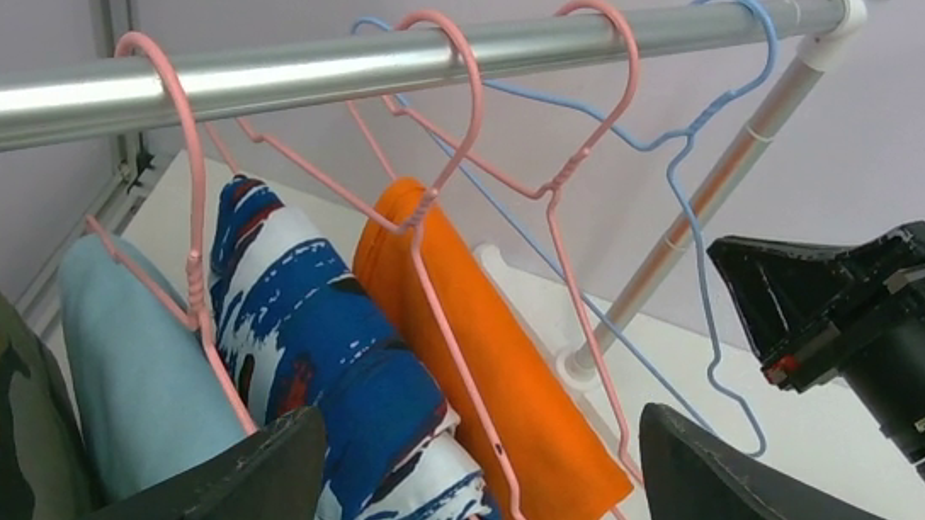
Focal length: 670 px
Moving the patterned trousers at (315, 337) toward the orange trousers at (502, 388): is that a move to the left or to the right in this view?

right

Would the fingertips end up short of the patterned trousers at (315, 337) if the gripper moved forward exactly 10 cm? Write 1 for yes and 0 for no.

1

